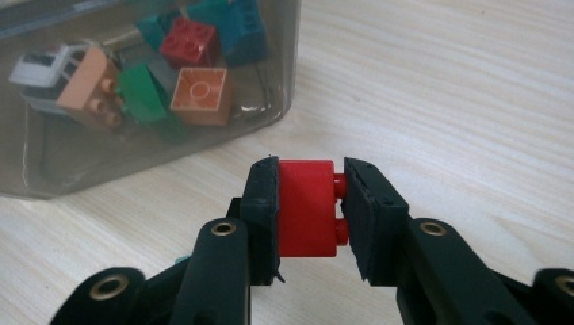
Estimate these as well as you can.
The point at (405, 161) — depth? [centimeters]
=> 19.1
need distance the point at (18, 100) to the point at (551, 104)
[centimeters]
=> 39.4
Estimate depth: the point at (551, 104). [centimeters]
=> 19.8
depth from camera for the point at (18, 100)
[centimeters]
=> 23.2
